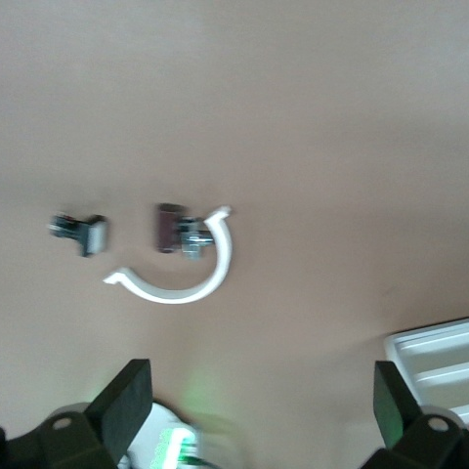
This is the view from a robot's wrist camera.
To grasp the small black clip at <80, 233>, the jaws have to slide left.
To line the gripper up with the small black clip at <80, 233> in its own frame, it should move 254 millimeters to the left and 41 millimeters up.
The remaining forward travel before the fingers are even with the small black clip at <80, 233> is 323 millimeters.
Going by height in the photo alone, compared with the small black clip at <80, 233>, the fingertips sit lower.
